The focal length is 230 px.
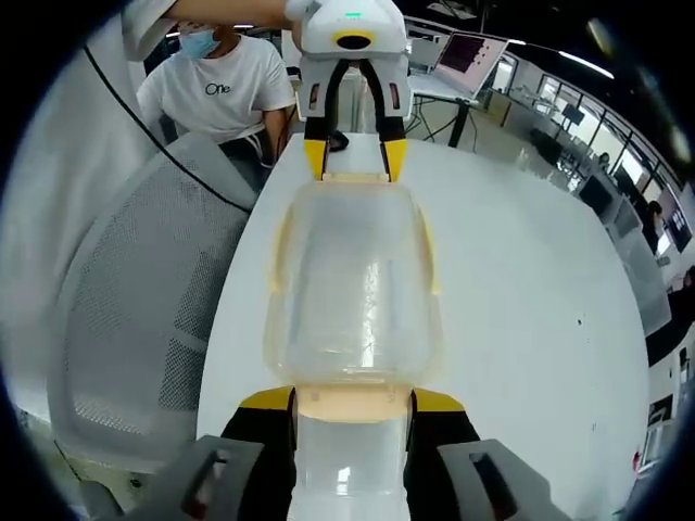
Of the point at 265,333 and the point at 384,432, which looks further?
the point at 265,333

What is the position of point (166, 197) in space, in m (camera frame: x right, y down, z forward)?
(-0.237, -0.106, 0.216)

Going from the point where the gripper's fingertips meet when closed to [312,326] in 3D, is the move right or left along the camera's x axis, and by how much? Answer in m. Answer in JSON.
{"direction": "left", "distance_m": 0.040}

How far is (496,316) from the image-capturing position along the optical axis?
10.22 inches

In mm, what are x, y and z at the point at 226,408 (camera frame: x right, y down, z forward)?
(-129, 139, 189)

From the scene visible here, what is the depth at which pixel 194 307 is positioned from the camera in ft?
0.81

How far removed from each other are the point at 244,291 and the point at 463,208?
0.38 metres

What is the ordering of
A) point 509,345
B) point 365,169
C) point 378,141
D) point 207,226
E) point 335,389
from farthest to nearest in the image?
point 378,141 → point 365,169 → point 207,226 → point 509,345 → point 335,389

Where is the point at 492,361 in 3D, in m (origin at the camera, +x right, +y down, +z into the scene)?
(0.177, 0.104, 0.228)

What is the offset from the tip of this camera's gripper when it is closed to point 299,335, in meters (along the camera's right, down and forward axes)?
(-0.050, -0.009, 0.046)

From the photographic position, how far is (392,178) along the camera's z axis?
0.20 meters

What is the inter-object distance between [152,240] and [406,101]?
1.021ft

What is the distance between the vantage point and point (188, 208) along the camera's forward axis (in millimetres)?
251

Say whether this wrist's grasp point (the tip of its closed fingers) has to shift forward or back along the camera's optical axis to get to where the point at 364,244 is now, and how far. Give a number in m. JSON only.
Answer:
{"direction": "forward", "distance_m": 0.089}

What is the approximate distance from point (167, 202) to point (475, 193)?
0.53 m

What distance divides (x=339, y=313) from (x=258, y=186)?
74.4cm

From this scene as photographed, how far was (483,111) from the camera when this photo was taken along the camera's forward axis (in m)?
3.15

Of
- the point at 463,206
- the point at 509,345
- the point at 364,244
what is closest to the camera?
the point at 364,244

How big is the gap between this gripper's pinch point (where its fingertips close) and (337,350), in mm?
45

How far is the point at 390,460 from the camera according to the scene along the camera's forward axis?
173 millimetres

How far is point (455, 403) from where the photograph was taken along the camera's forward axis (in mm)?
83

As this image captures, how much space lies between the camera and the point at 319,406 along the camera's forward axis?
106mm

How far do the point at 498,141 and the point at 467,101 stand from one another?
3244 millimetres

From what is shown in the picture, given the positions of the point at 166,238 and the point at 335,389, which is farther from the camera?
the point at 166,238

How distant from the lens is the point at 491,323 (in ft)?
0.83

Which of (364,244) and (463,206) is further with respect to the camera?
(463,206)

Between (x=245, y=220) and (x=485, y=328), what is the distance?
39.3cm
